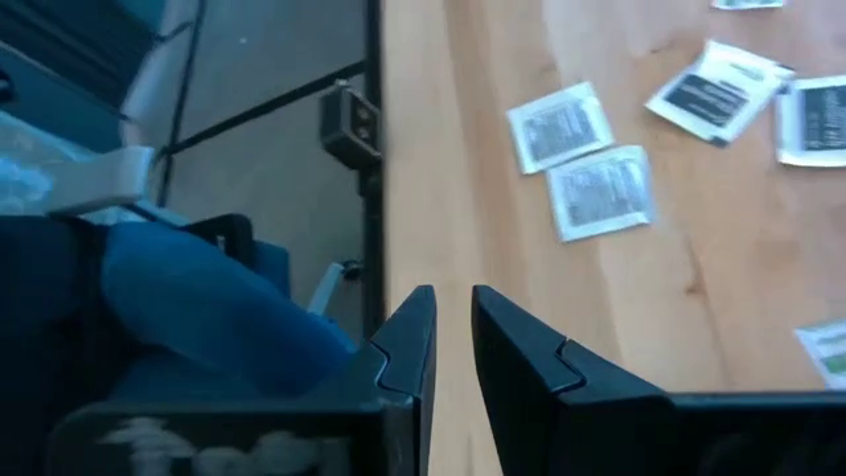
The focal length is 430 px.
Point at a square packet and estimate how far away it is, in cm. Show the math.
Location: (711, 99)
Edge pixels: (683, 128), (755, 56)
Size in the image = sqrt((755 - 683)^2 + (128 - 56)^2) = 102 px
Real size: about 5.6 cm
Distance from the camera = focal length * real size / size in the image = 430 * 5.6 / 102 = 23.6 cm
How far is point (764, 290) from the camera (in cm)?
20.5
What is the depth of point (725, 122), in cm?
23.7
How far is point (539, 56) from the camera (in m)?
0.310
